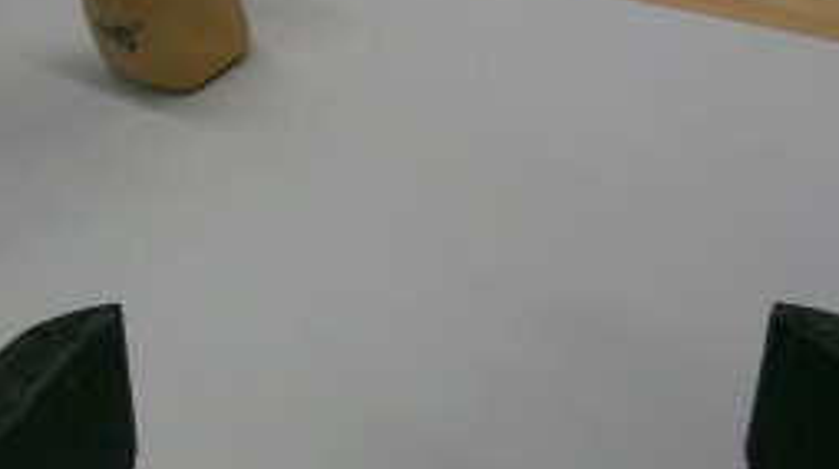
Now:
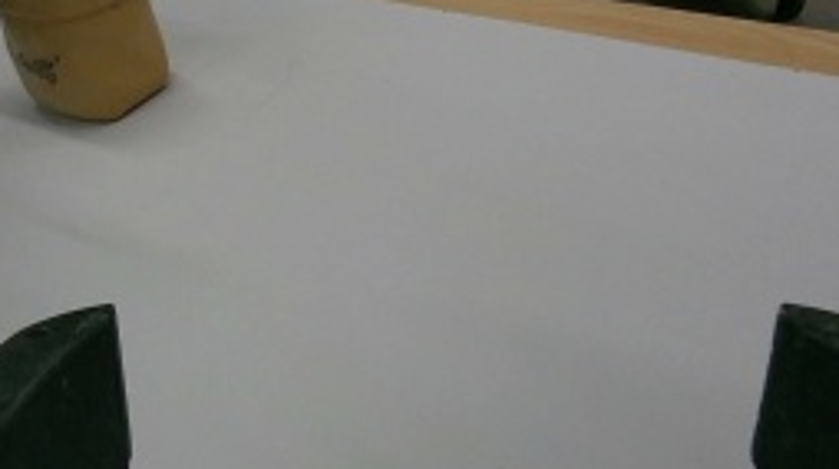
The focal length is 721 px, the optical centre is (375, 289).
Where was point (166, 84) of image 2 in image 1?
[247, 54]
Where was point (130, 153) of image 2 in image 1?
[211, 129]
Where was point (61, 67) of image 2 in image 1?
[140, 35]
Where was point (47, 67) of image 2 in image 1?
[126, 34]
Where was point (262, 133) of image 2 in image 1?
[350, 113]
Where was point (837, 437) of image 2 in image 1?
on the gripper
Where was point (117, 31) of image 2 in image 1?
out of view
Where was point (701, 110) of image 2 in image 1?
[833, 106]
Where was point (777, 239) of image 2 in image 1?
out of view
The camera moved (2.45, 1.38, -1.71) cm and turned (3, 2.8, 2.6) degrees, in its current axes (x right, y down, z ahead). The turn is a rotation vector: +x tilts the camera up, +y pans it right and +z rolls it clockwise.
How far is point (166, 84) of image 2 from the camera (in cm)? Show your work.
Match in image 1: (247, 54)
Lens distortion: small
Without the rotation = (247, 54) rotated by (-3, -2.8, -2.6) degrees = (203, 100)
Disparity in x = 203 - 166 = 37 px
Pixels from centre = 203 - 375 = -172 px
Depth = (focal length × move right - pixels from centre × move ahead) / disparity = (721 × 2.45 - (-172) × (-1.71)) / 37 = (1766.45 - 294.12) / 37 = 1472.33 / 37 = 39.8 cm
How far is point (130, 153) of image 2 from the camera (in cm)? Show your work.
Match in image 1: (211, 129)
Lens distortion: small
Without the rotation = (211, 129) rotated by (-3, -2.8, -2.6) degrees = (169, 175)
Disparity in x = 169 - 130 = 39 px
Pixels from centre = 169 - 375 = -206 px
Depth = (focal length × move right - pixels from centre × move ahead) / disparity = (721 × 2.45 - (-206) × (-1.71)) / 39 = (1766.45 - 352.26) / 39 = 1414.19 / 39 = 36.3 cm
